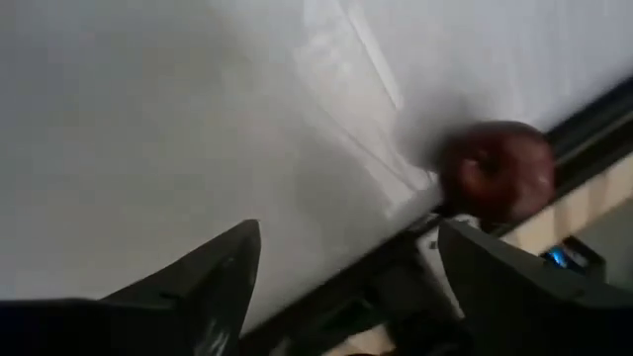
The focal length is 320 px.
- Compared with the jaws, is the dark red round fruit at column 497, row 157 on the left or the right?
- Right.
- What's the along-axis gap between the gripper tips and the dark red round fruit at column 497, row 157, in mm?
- 98mm.
